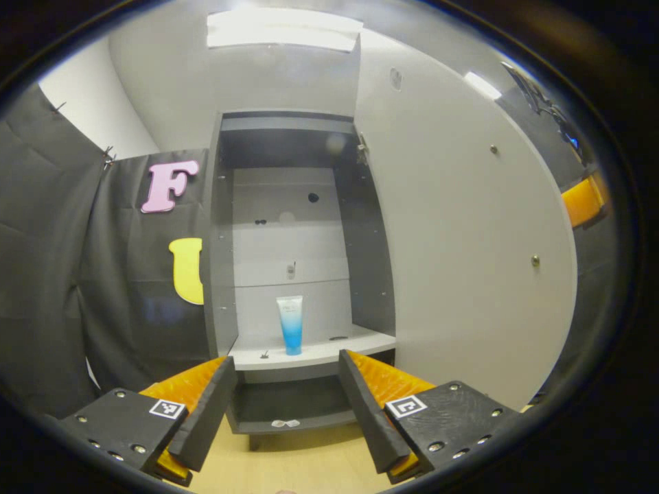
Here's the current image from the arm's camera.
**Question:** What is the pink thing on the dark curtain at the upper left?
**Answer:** A letter F

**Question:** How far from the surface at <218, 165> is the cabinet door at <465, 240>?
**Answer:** 512 millimetres

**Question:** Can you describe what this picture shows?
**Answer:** A wide-angle view past two gripper fingers shows a grey cabinet with its door open and a blue-and-white tube standing on a shelf, with foam-like letters on a dark curtain to the left.

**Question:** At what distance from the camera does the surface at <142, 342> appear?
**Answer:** 616 millimetres

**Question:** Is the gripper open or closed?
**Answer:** Open

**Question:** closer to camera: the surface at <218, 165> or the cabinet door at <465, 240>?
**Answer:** the cabinet door at <465, 240>

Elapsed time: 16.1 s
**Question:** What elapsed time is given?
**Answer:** 16.1 s

